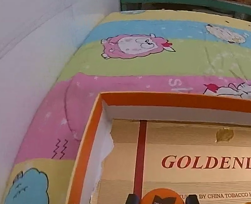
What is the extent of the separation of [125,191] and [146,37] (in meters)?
0.286

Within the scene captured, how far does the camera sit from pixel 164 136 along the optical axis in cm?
15.8

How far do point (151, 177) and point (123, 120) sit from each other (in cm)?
6.4

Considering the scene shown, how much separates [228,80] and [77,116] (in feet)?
0.614

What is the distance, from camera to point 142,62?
0.875 ft

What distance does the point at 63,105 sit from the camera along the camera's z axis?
21.3 centimetres

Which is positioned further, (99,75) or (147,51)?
(147,51)

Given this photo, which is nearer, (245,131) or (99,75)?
(245,131)

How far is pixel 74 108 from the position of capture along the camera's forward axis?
205 millimetres

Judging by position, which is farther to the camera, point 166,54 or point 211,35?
point 211,35

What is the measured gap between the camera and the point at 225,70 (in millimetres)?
244

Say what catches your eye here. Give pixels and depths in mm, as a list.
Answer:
- striped cartoon quilt [197, 57]: 272 mm
- orange-rimmed tray [222, 101]: 149 mm

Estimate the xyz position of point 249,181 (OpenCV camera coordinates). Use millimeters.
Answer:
(93, 57, 114)

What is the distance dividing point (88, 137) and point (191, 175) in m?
0.079

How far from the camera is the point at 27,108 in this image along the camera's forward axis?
0.207 m

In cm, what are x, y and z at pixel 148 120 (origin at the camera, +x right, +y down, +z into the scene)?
(2.1, 1.7, 17.3)

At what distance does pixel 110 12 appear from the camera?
596 mm

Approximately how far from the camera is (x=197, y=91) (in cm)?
20.5
